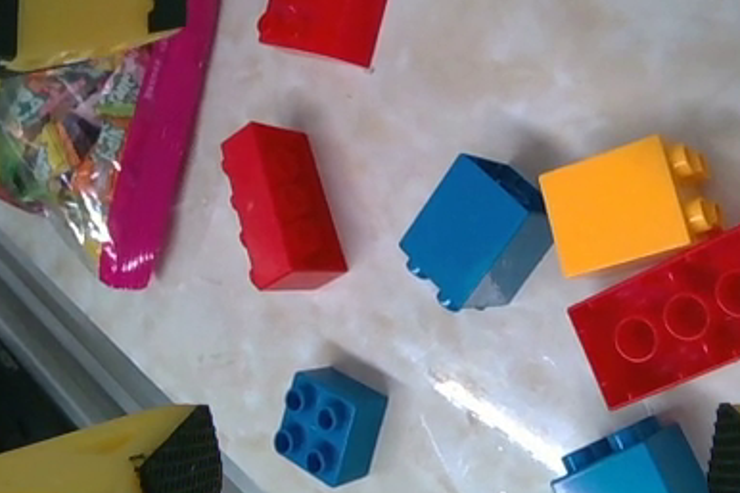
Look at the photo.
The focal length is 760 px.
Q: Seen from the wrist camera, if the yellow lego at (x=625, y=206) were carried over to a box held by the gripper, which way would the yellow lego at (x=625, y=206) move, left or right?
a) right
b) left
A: b
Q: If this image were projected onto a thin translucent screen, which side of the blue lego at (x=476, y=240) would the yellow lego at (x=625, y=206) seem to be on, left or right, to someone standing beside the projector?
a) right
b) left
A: a
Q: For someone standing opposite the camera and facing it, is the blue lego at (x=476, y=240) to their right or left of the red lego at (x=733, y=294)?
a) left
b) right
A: b
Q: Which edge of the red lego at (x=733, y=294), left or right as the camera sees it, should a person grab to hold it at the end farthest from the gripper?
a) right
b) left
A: a
